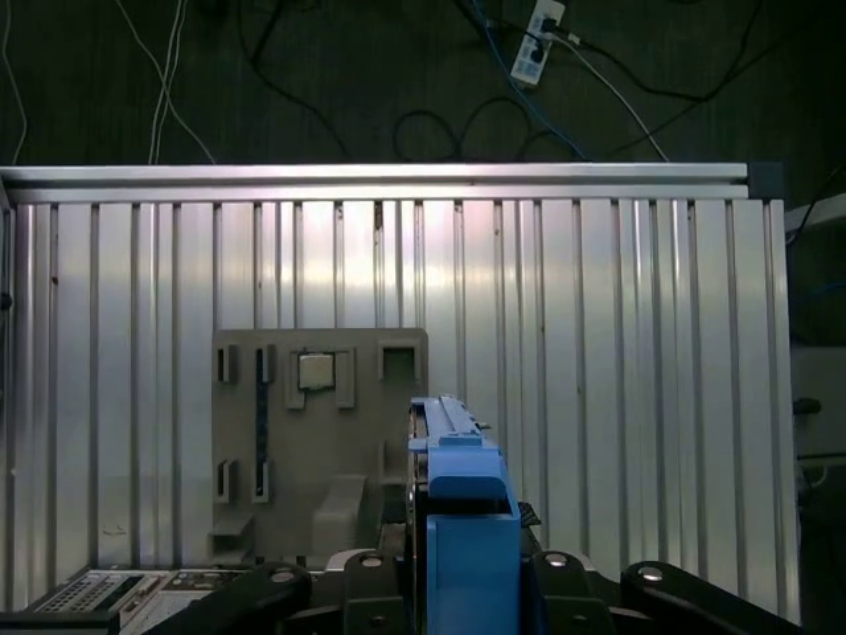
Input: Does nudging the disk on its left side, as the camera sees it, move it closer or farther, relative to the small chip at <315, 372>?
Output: farther
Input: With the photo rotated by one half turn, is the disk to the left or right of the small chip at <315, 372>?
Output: left
